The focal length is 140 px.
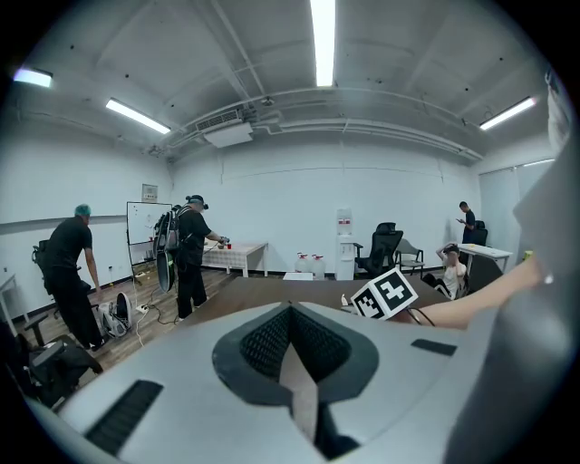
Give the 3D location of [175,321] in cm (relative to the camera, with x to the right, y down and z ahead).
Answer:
(-156.2, 119.3, 134.5)

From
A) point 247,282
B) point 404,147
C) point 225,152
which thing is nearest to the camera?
point 247,282

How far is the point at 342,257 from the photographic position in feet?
8.34

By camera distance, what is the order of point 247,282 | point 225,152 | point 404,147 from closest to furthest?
point 247,282
point 404,147
point 225,152

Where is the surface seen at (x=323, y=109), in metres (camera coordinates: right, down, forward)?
(0.664, -2.530, 2.171)

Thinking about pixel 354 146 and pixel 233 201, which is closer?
pixel 354 146

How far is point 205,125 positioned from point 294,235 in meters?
2.93

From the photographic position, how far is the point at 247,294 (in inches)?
31.73

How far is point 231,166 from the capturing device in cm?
304.8

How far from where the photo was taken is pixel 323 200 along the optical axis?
2754 mm

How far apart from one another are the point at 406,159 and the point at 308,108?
2.40 metres

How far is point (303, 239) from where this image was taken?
2.92 m

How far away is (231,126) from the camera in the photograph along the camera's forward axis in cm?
216.8

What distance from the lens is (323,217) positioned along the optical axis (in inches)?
109.69

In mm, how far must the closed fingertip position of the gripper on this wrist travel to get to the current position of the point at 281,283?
929

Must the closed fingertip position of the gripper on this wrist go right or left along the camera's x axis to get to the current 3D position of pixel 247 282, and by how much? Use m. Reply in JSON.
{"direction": "left", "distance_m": 0.331}

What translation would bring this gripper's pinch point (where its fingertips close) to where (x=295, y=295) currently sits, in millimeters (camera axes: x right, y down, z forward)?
(26, 328, 687)

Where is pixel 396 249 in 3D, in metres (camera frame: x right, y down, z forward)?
(1.941, 0.291, 2.136)

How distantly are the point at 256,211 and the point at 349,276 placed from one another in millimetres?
2420

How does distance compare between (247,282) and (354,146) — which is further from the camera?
(354,146)

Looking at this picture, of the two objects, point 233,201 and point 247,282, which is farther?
point 233,201

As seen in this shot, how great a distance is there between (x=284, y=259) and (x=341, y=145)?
9.285ft

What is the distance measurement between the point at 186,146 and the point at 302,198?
3691mm

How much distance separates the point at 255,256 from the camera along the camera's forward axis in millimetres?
3177

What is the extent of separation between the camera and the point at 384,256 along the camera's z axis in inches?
75.09

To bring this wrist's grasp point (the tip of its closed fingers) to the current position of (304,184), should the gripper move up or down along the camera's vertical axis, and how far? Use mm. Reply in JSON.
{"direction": "up", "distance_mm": 1099}

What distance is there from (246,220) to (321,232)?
1.71 m
